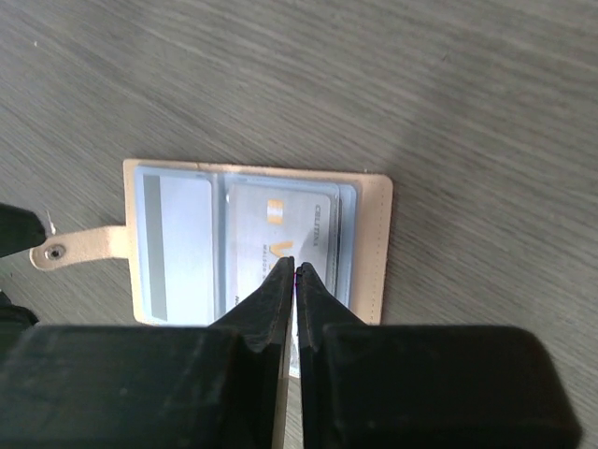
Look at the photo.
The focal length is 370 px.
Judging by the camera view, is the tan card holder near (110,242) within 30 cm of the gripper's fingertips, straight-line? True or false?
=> true
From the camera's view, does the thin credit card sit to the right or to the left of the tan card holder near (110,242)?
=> right
